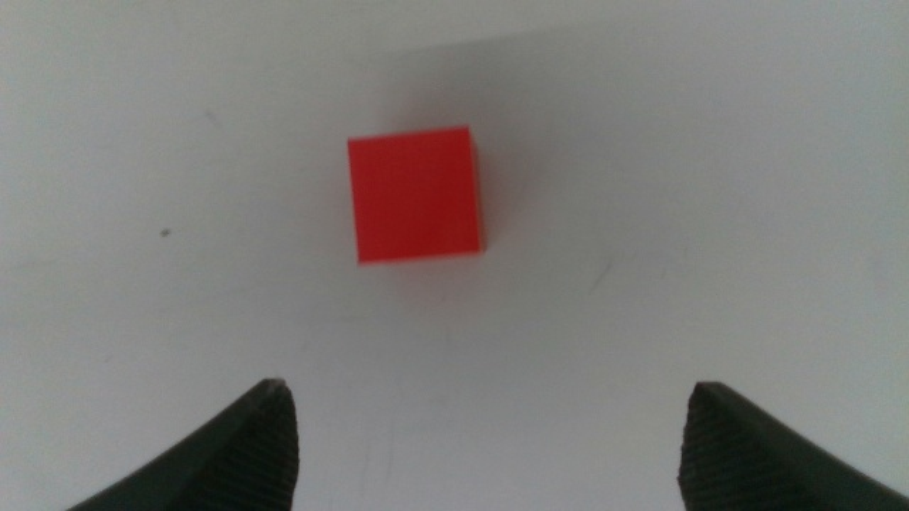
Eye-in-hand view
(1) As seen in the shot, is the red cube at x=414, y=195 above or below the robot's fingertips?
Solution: In the shot, the red cube at x=414, y=195 is above the robot's fingertips.
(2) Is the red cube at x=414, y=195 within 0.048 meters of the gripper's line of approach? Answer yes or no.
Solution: yes
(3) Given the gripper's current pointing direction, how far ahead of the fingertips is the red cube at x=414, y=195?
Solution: Something like 13.0 centimeters.
